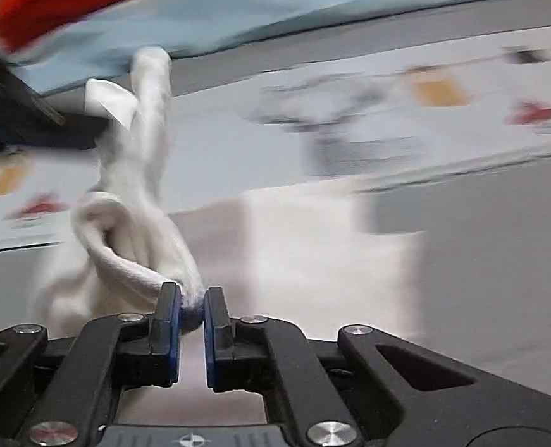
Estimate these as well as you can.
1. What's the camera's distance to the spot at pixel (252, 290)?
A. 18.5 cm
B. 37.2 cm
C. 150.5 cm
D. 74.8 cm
B
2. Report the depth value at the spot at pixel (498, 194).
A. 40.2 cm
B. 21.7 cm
A
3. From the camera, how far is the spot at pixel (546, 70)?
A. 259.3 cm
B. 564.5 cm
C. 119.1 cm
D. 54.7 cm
D
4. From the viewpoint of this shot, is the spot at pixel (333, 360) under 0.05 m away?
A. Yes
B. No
B
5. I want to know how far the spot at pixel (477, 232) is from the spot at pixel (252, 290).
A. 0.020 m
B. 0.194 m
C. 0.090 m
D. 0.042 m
B
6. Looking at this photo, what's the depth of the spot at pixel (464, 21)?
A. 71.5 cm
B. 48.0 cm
A
